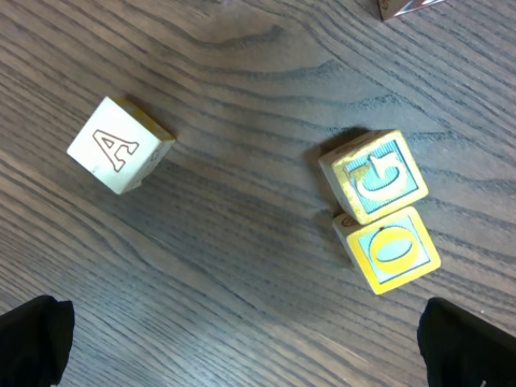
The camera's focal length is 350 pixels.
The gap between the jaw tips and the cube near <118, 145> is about 0.09 m.
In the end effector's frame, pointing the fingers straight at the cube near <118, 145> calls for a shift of 0.05 m left and 0.03 m up.
